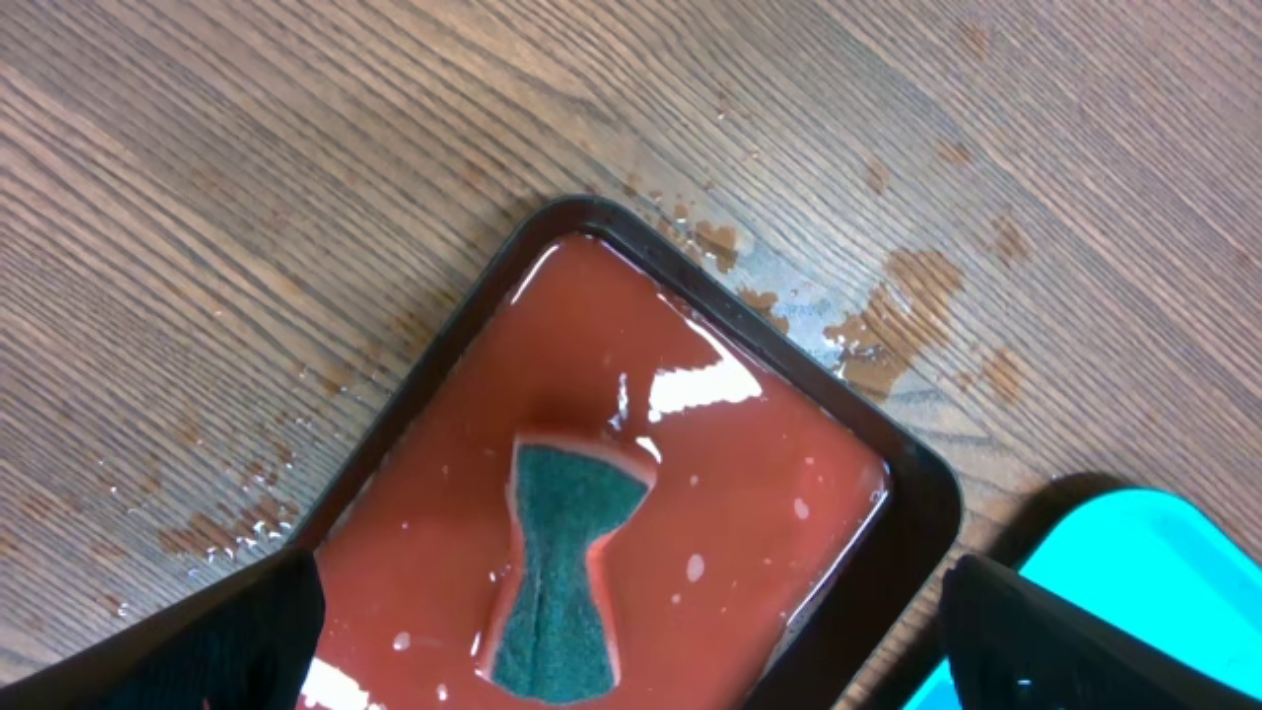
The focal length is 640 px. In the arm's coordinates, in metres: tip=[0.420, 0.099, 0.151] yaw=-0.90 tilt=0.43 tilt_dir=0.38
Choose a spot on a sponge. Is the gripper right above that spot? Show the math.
Sponge: at (580, 482)
Spot straight below the gripper: (577, 423)
Error right in the image ≈ 0.000 m
Error up in the image ≈ -0.016 m
Image right, in the arm's axes = (cos(yaw), sin(yaw)) = (cos(-0.90), sin(-0.90)) = (0.622, -0.783)
Image up, in the arm's axes = (-sin(yaw), cos(yaw)) = (0.783, 0.622)
Move = error right × image right + error up × image up = 0.000 × (0.622, -0.783) + (-0.016) × (0.783, 0.622) = (-0.013, -0.010) m
Goal = tip + move = (0.420, 0.099) + (-0.013, -0.010) = (0.407, 0.089) m
Length of the move = √((-0.013)² + (-0.010)²) = 0.016 m
Lined up (within 0.02 m)? 0.016 < 0.02, so yes
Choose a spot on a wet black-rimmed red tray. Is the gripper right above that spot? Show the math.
Wet black-rimmed red tray: at (896, 555)
Spot straight below the gripper: (577, 423)
Error right in the image ≈ 0.125 m
Error up in the image ≈ -0.050 m
Image right, in the arm's axes = (cos(yaw), sin(yaw)) = (cos(-0.90), sin(-0.90)) = (0.622, -0.783)
Image up, in the arm's axes = (-sin(yaw), cos(yaw)) = (0.783, 0.622)
Move = error right × image right + error up × image up = 0.125 × (0.622, -0.783) + (-0.050) × (0.783, 0.622) = (0.039, -0.129) m
Goal = tip + move = (0.420, 0.099) + (0.039, -0.129) = (0.459, -0.030) m
Length of the move = √(0.039² + (-0.129)²) = 0.135 m
Lined up (within 0.02 m)? 0.135 ≥ 0.02, so no
